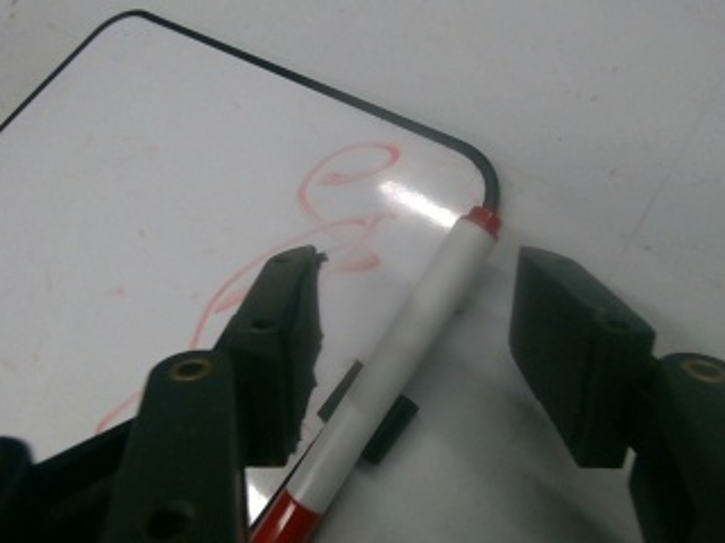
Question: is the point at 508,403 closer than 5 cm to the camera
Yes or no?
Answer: no

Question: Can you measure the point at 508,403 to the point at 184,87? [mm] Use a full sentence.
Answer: A straight line from the point at 508,403 to the point at 184,87 would be 164 mm long.

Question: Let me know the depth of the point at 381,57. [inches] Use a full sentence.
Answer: The point at 381,57 appears at a camera distance of 6.7 in.

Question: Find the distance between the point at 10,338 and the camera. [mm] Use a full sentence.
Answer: The depth of the point at 10,338 is 163 mm.

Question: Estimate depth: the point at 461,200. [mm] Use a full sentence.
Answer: The distance between the lens and the point at 461,200 is 134 mm.

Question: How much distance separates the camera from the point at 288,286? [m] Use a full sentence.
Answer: The point at 288,286 sits 0.087 m from the camera.

